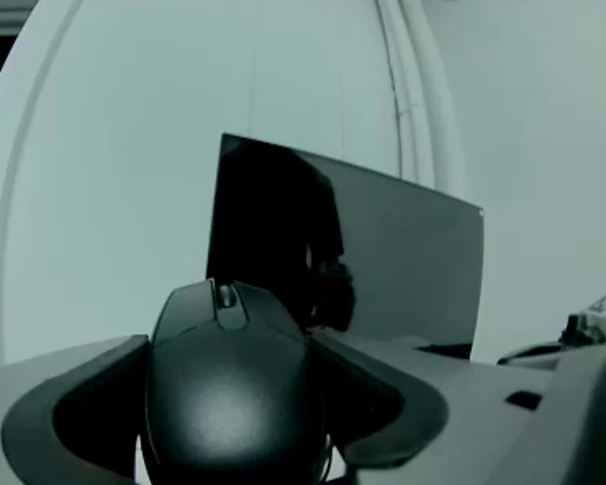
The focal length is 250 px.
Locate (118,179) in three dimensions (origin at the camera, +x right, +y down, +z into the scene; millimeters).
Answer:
(-333, -116, 359)

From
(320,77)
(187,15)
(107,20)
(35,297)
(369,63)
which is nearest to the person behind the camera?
(35,297)

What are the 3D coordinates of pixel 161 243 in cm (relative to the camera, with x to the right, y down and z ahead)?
(-26.0, 0.5, 40.6)

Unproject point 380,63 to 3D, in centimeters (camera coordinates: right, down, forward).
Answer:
(31.9, -64.1, 79.7)

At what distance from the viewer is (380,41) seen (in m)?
0.817

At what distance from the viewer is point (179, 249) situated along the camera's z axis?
1.391ft

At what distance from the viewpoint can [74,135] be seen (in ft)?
1.002

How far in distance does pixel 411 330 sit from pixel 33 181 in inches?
28.59

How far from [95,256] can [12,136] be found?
0.288 meters

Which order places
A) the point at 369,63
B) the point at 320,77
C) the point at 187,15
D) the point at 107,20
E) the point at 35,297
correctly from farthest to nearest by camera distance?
the point at 369,63 → the point at 320,77 → the point at 187,15 → the point at 107,20 → the point at 35,297

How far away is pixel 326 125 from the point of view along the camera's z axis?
0.633 metres

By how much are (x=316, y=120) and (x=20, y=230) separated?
71.4 centimetres

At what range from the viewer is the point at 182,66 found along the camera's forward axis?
16.55 inches

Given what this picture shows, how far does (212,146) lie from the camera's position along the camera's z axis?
462mm

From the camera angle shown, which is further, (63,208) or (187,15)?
(187,15)

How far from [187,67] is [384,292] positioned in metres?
0.589

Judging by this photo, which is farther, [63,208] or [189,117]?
[189,117]

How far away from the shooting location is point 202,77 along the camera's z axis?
1.463ft

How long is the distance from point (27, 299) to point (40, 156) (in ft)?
0.896

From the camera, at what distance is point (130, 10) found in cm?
33.9

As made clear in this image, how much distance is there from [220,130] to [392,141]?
57.2cm

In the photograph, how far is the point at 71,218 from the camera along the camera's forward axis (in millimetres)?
311

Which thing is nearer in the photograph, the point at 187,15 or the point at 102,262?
the point at 102,262
